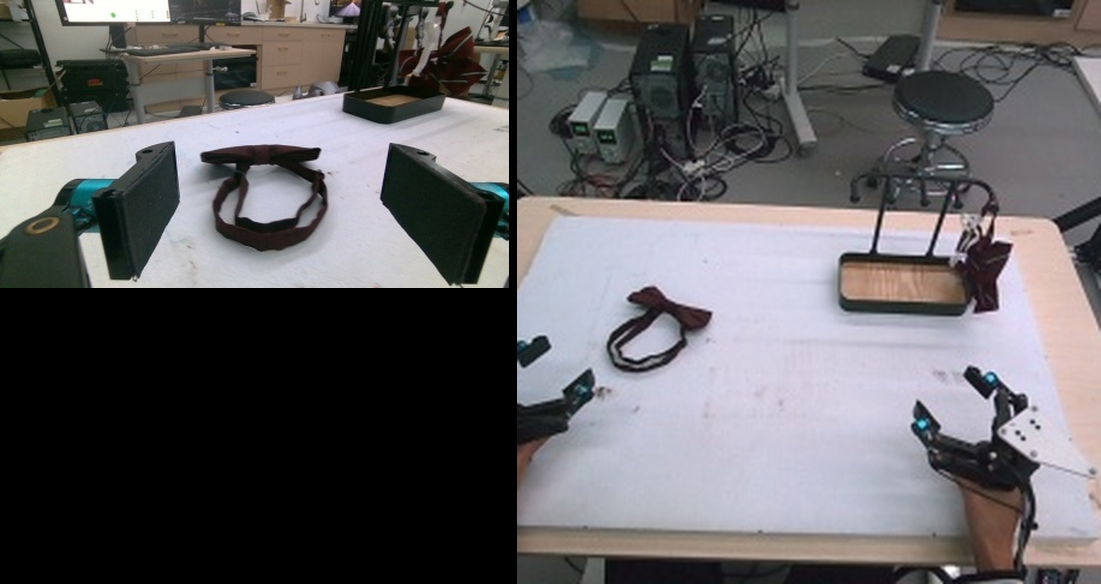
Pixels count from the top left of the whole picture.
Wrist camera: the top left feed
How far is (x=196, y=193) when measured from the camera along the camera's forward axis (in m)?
0.239

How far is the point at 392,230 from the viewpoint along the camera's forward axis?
19.7 cm

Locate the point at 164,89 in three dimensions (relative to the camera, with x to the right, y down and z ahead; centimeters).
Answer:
(-64.3, -38.6, 184.1)

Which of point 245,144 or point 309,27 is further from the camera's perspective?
point 309,27

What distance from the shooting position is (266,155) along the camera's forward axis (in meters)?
0.265

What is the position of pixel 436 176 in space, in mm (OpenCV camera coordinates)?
(51, 9, 73)

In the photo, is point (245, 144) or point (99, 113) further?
point (99, 113)

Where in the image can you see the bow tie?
(268,193)

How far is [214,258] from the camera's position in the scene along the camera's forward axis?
172 millimetres

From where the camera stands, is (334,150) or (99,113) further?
(99,113)

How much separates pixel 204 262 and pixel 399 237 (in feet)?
0.464

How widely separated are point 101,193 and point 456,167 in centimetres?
35.1

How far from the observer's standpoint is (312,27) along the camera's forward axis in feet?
10.009

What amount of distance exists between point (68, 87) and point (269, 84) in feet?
6.533

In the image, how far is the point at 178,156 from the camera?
0.309 meters

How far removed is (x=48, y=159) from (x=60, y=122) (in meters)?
1.174

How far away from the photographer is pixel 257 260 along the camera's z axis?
17.1cm

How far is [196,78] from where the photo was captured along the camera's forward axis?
200.2cm
